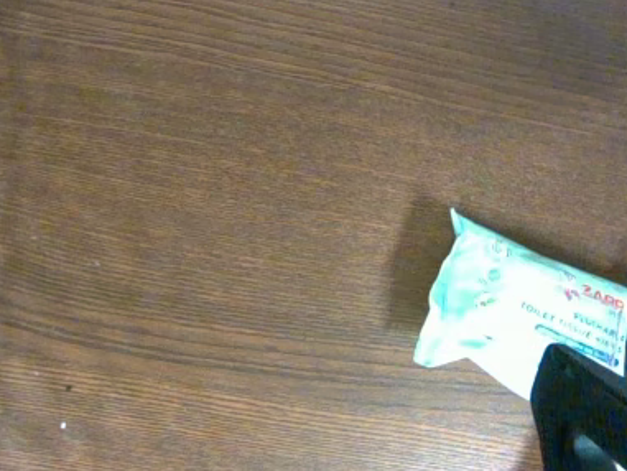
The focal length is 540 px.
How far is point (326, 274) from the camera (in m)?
0.293
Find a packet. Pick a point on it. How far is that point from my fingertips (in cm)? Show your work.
Where the fingertips would meet: pixel (232, 388), depth ≈ 9.5 cm
Packet: pixel (517, 302), depth ≈ 26.3 cm
Forward = object depth − fingertip depth = 26.3 − 9.5 = 16.8 cm
Right of the fingertips ≈ 14.0 cm
Down from the fingertips ≈ 1.7 cm
Straight-line distance = √(forward² + right² + down²) = √(16.8² + 14.0² + 1.7²) = 21.9 cm
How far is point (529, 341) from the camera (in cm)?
26.2
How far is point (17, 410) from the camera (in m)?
0.276
